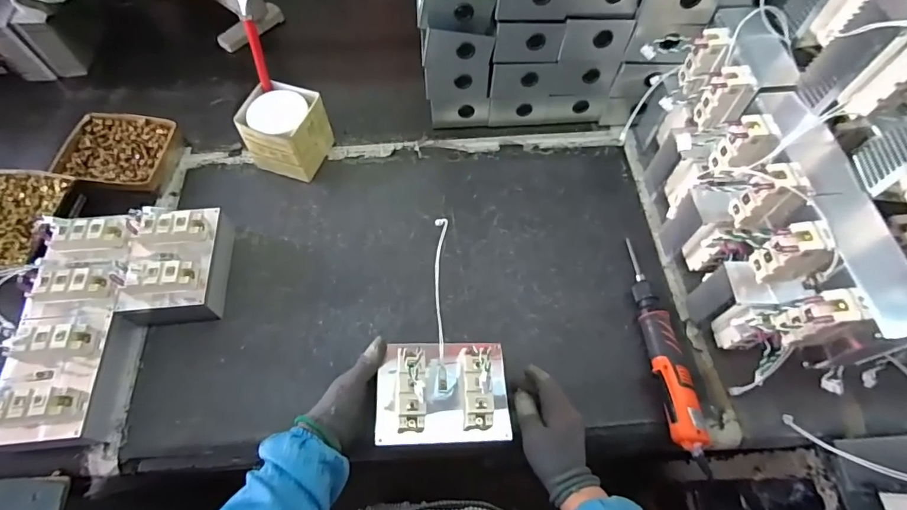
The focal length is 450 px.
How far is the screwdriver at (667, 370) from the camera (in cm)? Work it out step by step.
Edges: (628, 237), (697, 464)
Real size parallel to the image plane: about 32.6 cm
Size in pixels = sqrt((697 - 628)^2 + (464 - 237)^2) = 237 px
Depth = focal length * real size / size in pixels = 450 * 32.6 / 237 = 61.9 cm
